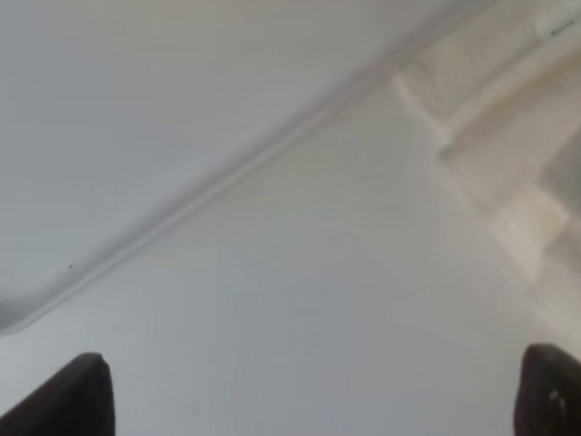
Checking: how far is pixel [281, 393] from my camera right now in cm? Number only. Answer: 22.0
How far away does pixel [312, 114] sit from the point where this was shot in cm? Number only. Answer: 19.9
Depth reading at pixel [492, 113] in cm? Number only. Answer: 19.7
